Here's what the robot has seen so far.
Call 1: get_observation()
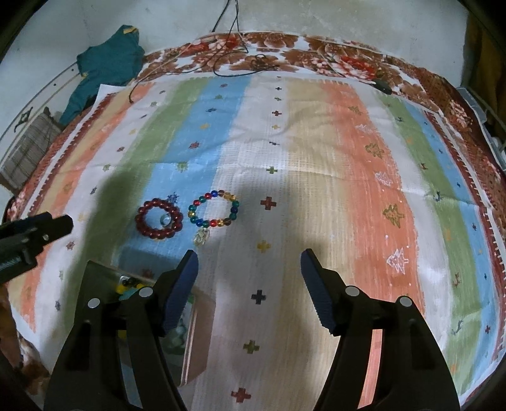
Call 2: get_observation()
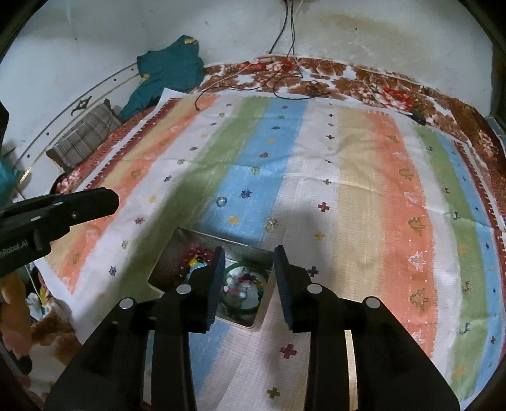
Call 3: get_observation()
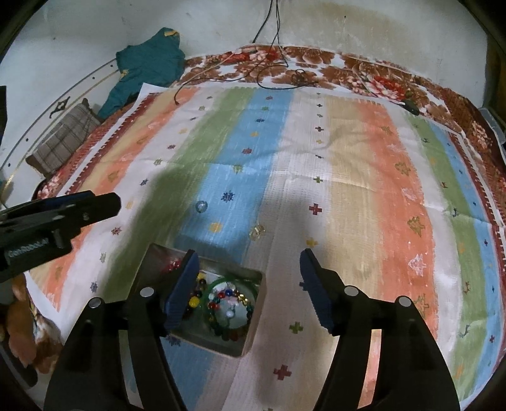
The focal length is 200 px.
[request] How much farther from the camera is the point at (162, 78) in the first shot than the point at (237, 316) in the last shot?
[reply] 12.5 inches
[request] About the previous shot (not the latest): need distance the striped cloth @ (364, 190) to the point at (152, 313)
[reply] 14.3 inches
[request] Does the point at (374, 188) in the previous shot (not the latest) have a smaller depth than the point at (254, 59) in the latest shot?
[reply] yes
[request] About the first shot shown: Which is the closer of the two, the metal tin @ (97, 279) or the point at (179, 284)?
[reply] the point at (179, 284)
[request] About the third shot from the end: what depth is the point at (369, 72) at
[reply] 19.0 inches
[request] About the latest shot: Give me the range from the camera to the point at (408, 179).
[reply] 11.5 inches
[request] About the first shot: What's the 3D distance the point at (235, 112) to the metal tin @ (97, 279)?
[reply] 14.7 inches
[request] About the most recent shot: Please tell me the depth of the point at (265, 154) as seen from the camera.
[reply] 14.1 inches
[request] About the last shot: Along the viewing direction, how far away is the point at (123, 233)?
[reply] 11.2 inches
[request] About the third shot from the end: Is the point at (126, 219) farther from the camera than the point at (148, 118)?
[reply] no
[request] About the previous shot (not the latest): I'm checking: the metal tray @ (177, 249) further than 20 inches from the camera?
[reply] no
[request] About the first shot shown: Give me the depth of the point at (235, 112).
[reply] 14.4 inches
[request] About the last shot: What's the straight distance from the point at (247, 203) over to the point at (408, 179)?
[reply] 12.7 inches
